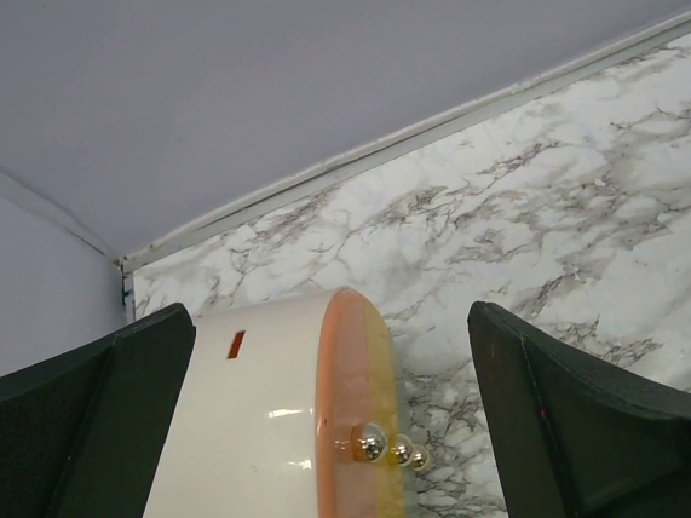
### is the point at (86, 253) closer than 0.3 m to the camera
Nope

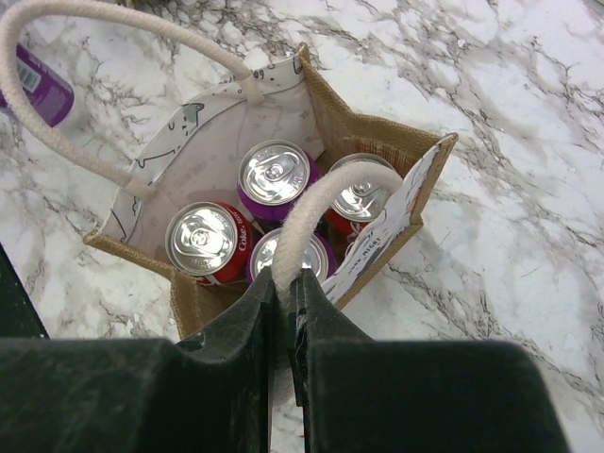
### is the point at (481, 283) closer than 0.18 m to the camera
Nope

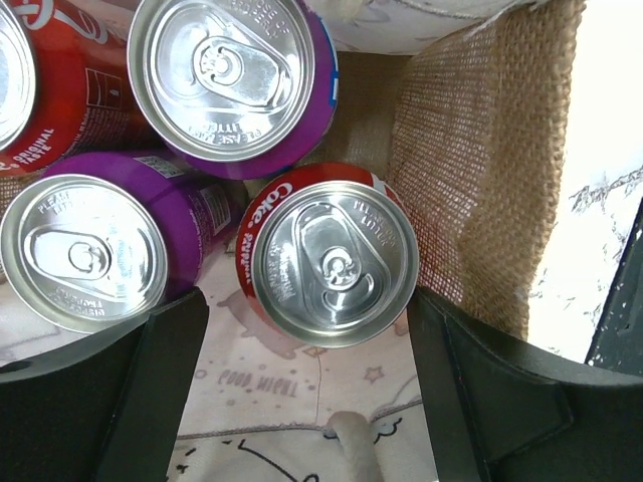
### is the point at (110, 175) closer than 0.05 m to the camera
Nope

